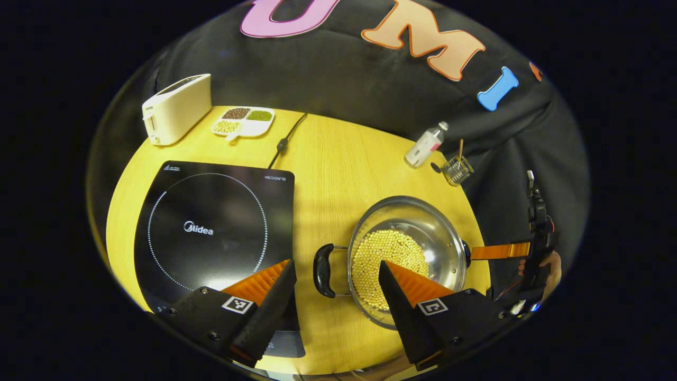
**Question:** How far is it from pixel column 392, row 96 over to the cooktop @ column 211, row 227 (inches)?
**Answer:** My estimate is 22.0in.

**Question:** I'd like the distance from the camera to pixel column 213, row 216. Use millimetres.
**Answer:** About 177mm from the camera.

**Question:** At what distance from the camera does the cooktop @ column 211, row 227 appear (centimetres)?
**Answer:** I'd estimate 16.8cm.

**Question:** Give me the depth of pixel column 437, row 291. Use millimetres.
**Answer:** Depth: 83mm.

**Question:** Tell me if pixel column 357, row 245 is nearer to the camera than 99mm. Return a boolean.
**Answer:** false

